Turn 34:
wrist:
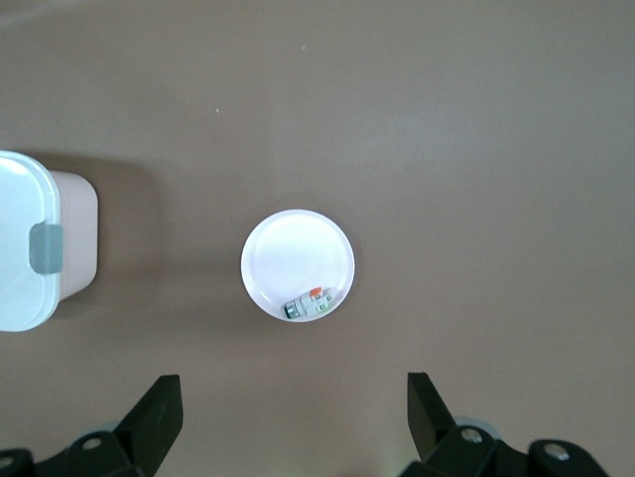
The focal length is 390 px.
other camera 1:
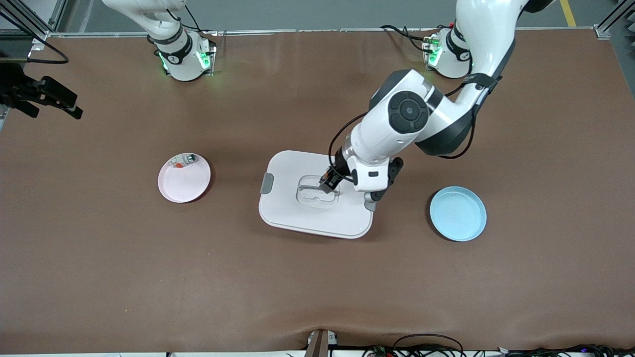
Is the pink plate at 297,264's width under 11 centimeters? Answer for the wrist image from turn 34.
no
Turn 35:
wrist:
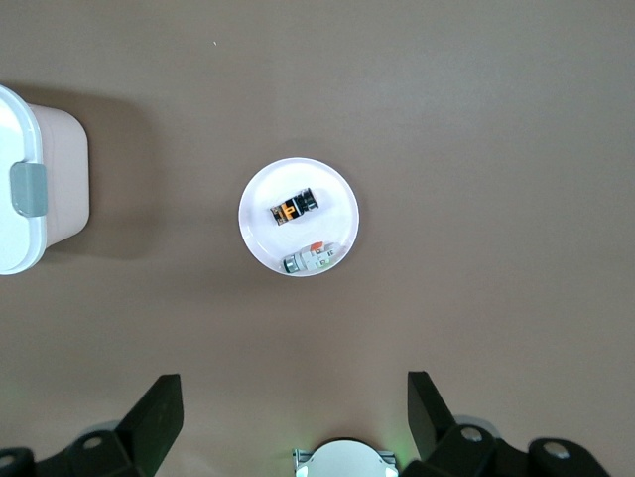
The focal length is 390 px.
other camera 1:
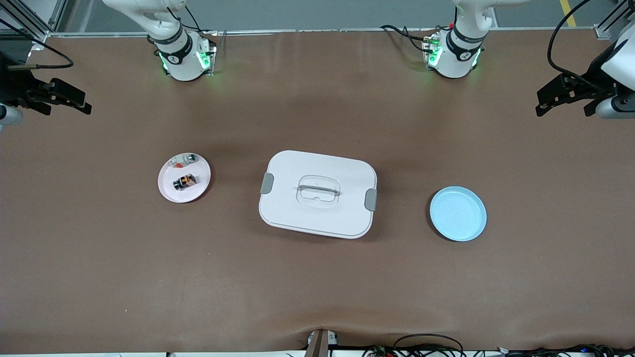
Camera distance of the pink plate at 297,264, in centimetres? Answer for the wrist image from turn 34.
63.1 centimeters
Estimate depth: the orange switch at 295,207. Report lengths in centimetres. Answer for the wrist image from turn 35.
56.0 centimeters
